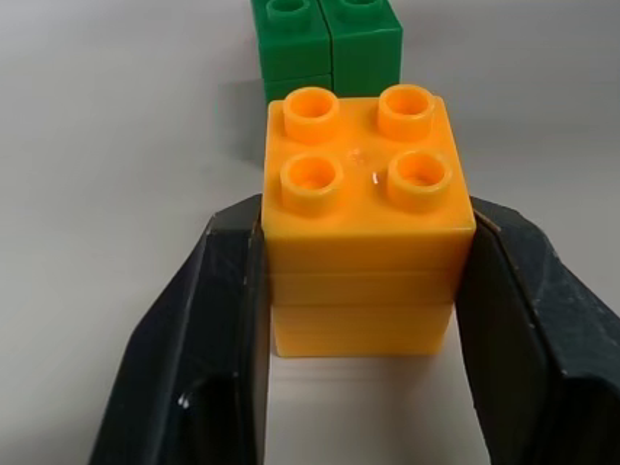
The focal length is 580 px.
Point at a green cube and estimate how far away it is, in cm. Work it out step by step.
Location: (363, 26)
Endpoints: (330, 32), (397, 19)
Size in pixels = √((397 - 330)² + (32 - 19)²) = 68 px
Physical size ≈ 1.7 cm
Depth = focal length × physical size / size in pixels = 580 × 1.7 / 68 = 14.5 cm
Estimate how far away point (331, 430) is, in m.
0.089
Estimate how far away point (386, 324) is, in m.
0.099
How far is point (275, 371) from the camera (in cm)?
9.4
